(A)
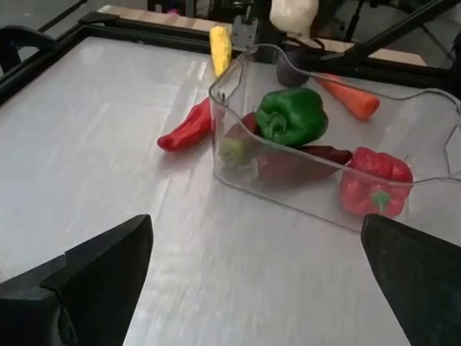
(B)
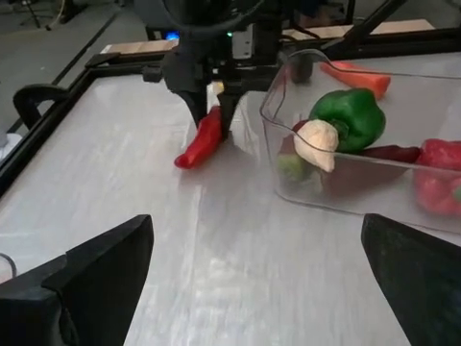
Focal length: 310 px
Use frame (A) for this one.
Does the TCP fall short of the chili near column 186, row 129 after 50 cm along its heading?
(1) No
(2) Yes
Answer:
1
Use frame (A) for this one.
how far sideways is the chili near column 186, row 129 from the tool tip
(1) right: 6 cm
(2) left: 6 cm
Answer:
2
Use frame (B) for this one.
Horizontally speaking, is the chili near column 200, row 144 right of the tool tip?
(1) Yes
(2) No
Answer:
2
